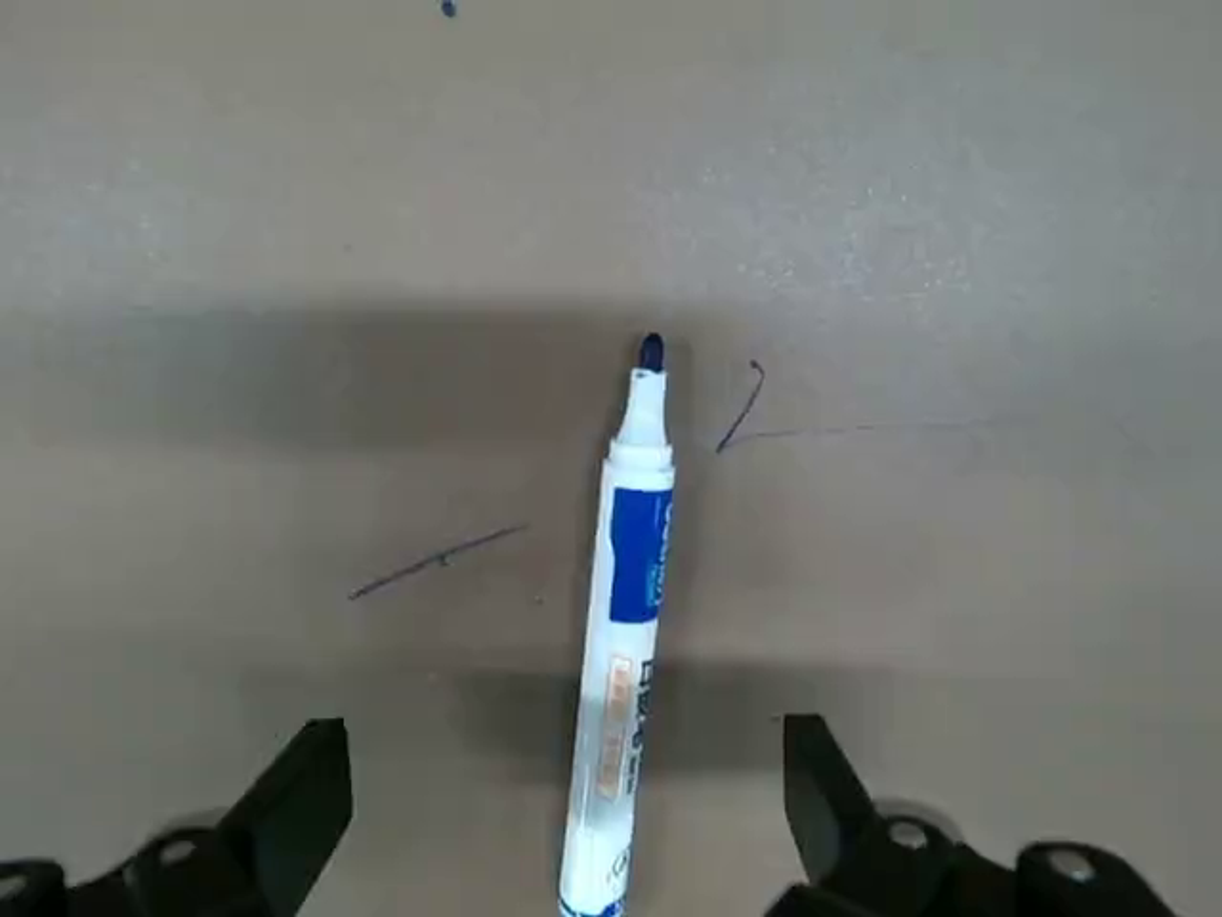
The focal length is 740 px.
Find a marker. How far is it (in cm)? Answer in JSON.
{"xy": [638, 469], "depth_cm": 14.8}
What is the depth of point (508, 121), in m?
0.147
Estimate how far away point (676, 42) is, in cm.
14.2
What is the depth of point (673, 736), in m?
0.172
